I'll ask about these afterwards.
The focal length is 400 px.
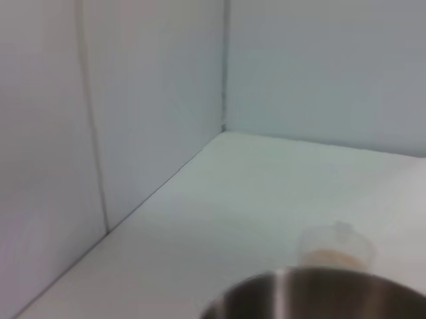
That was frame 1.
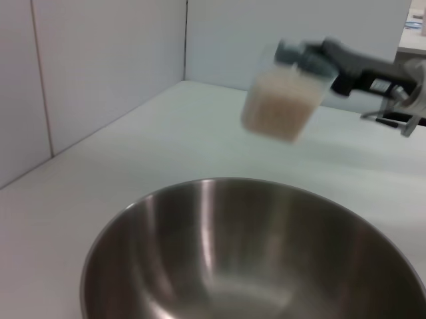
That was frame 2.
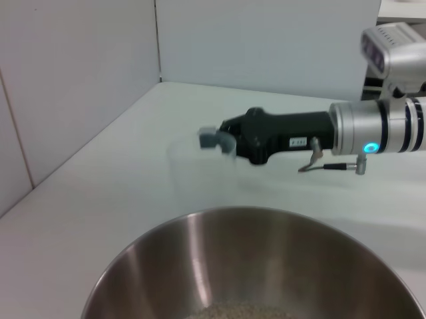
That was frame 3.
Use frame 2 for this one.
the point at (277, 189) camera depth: 14.3 inches
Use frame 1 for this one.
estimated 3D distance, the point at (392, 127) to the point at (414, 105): 2.1 inches
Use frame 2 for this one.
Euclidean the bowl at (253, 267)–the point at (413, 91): 10.3 inches
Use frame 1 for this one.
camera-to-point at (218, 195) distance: 25.0 inches
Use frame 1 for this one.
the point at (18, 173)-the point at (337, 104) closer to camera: The point at (18, 173)
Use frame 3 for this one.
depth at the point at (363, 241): 17.5 inches
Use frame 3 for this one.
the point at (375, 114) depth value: 15.8 inches
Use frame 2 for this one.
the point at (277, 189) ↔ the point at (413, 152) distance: 14.8 inches
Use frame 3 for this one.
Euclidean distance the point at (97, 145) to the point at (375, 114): 15.9 inches
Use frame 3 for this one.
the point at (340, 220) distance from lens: 18.7 inches
